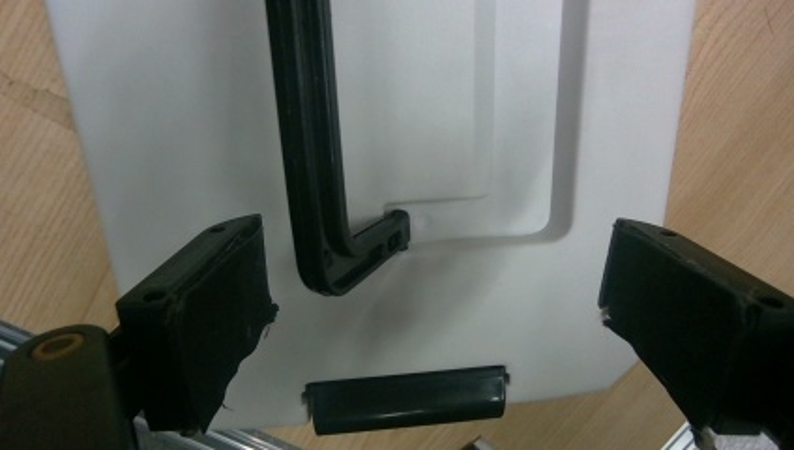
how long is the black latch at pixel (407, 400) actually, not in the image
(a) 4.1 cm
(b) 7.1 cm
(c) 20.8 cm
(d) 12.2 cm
(b) 7.1 cm
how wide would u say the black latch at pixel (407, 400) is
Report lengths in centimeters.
1.8 cm.
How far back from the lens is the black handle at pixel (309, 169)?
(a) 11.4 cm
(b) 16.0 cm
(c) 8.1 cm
(c) 8.1 cm
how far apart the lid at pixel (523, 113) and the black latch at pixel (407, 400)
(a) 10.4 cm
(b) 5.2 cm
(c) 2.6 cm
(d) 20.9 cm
(a) 10.4 cm
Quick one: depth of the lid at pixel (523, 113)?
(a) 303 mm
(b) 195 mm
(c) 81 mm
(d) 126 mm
(d) 126 mm
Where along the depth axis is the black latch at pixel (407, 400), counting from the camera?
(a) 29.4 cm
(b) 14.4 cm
(b) 14.4 cm
